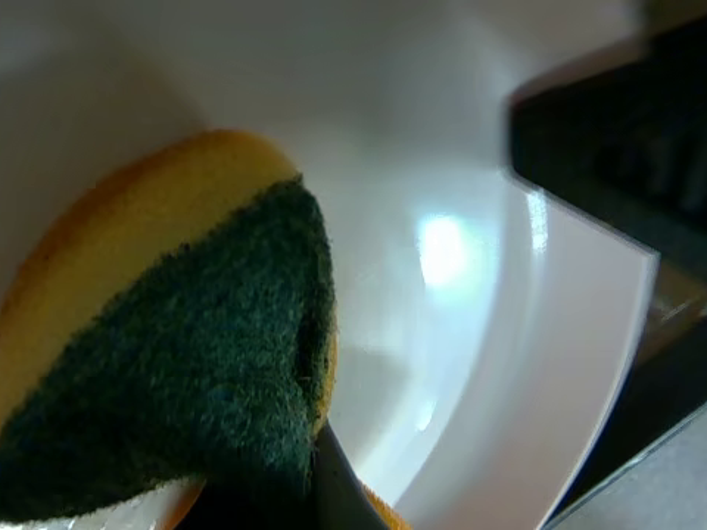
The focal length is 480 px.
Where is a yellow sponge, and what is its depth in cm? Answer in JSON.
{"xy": [181, 339], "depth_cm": 6.1}
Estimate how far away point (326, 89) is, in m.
0.077
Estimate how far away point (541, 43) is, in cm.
8.7
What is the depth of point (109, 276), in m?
0.064
